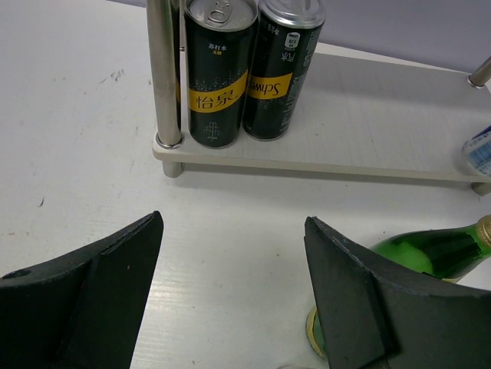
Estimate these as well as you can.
* **the blue-and-white can located at (476, 150) distance (gripper tips):** 37 centimetres.
